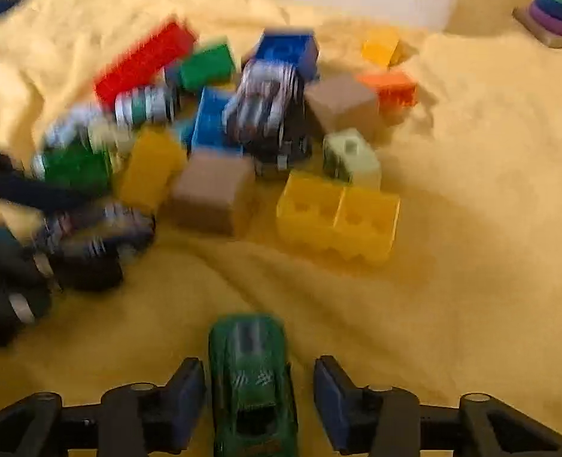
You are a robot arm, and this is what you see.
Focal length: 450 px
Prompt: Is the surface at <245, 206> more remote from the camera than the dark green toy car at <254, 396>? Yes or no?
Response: Yes.

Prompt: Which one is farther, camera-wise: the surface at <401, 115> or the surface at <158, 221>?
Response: The surface at <401, 115>.

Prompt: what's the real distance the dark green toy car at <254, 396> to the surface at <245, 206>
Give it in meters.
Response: Approximately 0.090 m.

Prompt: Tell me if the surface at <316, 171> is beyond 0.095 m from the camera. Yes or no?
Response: Yes.

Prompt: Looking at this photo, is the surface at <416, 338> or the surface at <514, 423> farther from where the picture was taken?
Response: The surface at <416, 338>.

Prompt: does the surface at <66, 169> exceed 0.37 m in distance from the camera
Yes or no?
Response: No.

